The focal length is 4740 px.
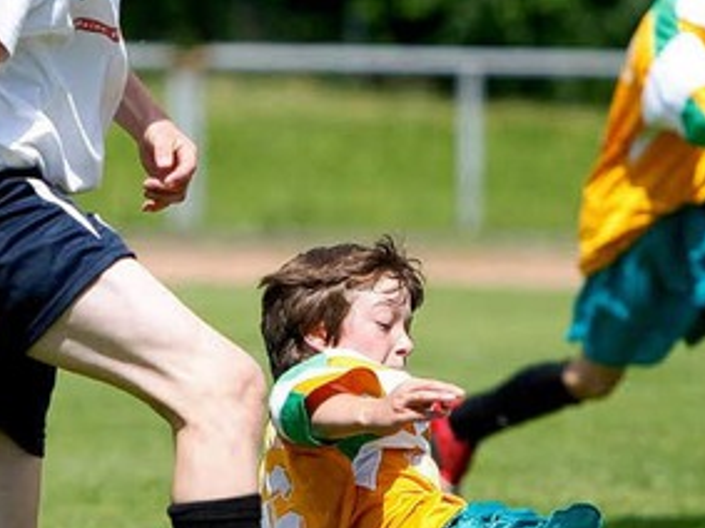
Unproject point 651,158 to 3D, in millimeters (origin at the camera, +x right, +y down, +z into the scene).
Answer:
(960, -340, 15204)

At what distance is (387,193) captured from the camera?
40251 millimetres

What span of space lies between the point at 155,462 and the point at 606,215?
11.3ft

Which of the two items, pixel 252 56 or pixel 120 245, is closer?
pixel 120 245

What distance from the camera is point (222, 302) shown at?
3055 cm

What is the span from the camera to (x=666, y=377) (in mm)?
25149

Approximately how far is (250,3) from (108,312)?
42470mm

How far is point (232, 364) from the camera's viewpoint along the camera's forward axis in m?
8.06

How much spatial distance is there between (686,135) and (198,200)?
992 inches

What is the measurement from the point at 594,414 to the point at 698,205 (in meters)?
6.68

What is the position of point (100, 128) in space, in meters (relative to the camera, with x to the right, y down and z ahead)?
(-0.46, -0.25, 8.68)

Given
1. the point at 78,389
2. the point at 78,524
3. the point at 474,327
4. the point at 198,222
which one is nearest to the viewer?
the point at 78,524

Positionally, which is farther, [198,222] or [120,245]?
[198,222]

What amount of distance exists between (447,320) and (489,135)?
471 inches

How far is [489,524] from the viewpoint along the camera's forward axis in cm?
881

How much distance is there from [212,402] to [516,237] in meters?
31.1

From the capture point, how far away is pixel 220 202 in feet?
130

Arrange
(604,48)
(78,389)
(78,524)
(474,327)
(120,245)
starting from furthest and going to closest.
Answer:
(604,48) > (474,327) > (78,389) > (78,524) > (120,245)

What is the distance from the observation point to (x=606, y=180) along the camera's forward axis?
15.4m

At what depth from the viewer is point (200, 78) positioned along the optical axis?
40.2 metres

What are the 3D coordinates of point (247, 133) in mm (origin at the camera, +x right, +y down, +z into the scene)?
(-903, -1129, 40898)

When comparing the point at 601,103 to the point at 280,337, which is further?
the point at 601,103

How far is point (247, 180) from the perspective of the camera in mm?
40122
